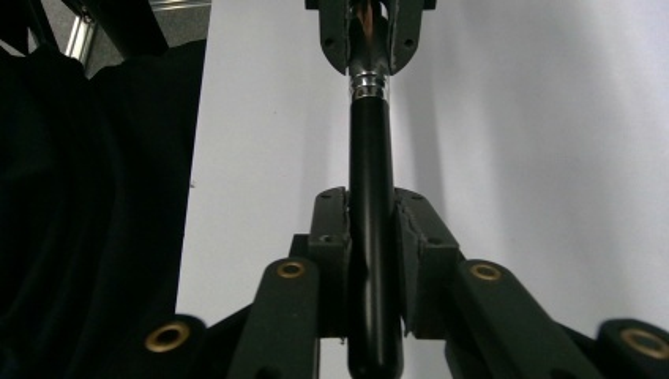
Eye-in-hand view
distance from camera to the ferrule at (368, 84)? Around 9.6 centimeters.
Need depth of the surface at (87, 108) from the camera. Around 27.0 centimeters.
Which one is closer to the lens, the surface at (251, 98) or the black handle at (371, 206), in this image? The black handle at (371, 206).
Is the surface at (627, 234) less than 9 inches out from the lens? Yep.
